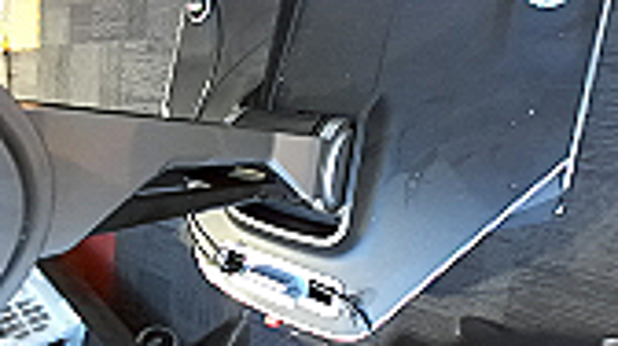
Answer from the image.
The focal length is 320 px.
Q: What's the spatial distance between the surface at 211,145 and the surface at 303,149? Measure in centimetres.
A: 12.5 centimeters
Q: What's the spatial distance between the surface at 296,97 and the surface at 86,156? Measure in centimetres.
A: 41.5 centimeters
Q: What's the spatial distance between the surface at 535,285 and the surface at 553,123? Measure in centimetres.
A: 41.8 centimeters
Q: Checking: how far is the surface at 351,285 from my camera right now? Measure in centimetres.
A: 46.5 centimeters
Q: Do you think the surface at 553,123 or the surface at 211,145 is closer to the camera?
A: the surface at 211,145
